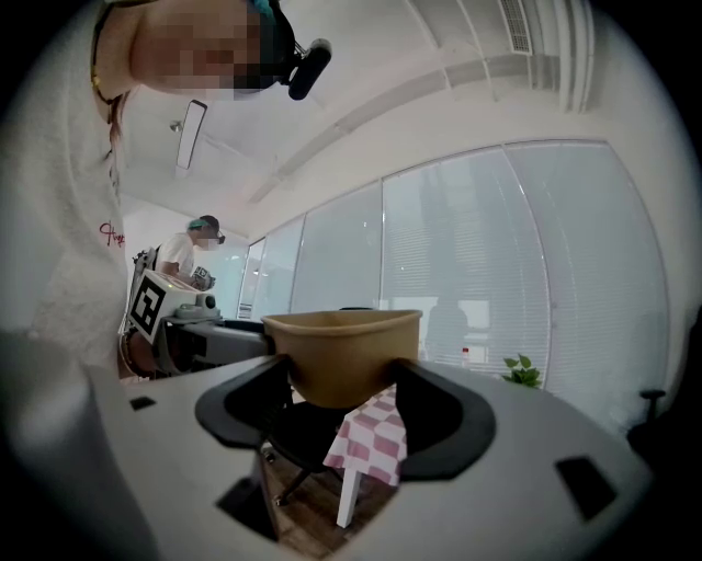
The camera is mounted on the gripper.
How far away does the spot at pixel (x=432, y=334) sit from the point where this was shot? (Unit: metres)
around 0.921 m

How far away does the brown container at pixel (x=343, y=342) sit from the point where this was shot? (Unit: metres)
around 0.071 m

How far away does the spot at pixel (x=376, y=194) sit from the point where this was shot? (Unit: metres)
around 1.383 m

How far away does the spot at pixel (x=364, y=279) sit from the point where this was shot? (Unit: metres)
around 1.290 m

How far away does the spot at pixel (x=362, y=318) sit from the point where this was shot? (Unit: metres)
around 0.155 m

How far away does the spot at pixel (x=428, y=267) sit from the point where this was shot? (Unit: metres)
around 1.017 m

